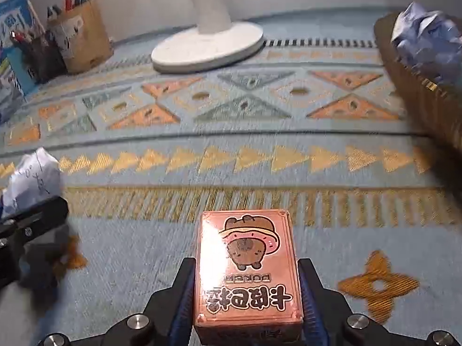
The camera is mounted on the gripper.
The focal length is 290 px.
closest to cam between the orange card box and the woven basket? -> The orange card box.
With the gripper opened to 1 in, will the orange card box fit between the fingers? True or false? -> False.
